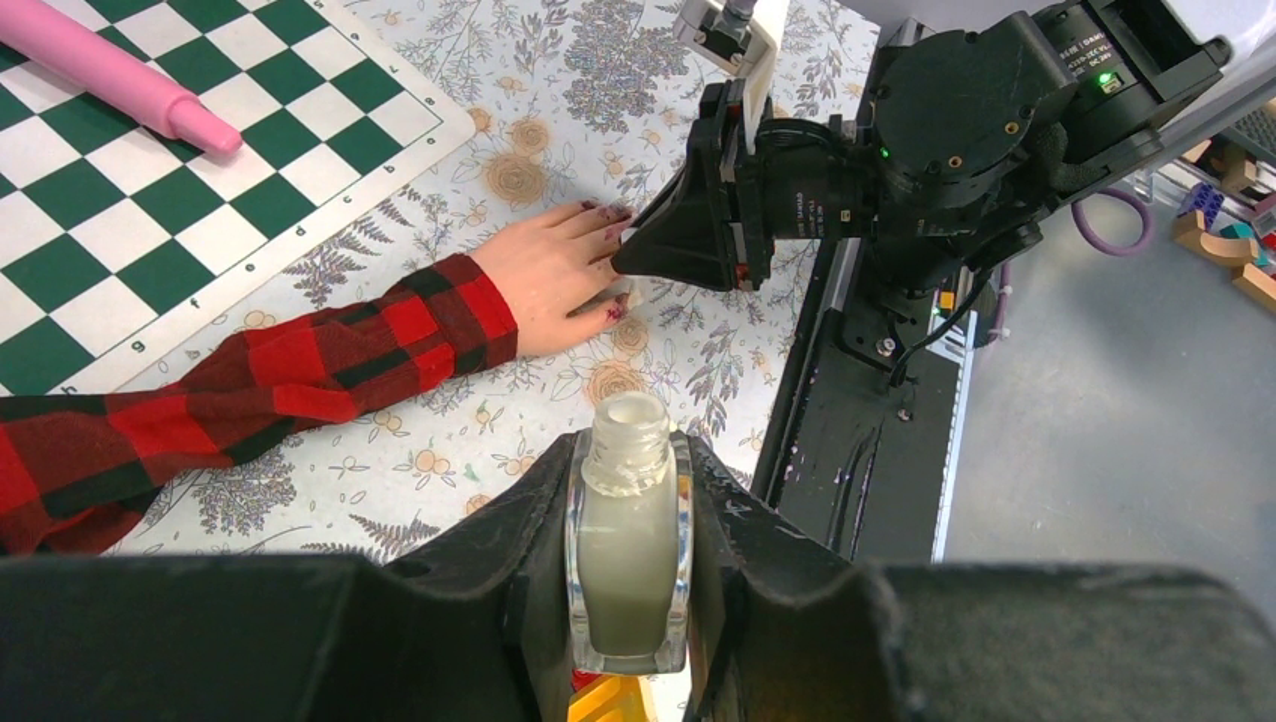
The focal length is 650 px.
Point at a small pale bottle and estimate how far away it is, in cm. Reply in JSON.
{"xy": [631, 465], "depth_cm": 10.5}
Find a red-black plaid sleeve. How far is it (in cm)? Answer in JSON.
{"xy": [298, 375], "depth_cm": 33.1}
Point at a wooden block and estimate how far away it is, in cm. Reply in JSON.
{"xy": [1234, 251], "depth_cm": 65.7}
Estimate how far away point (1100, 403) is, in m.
0.551
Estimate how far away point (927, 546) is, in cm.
45.3
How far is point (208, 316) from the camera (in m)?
0.376
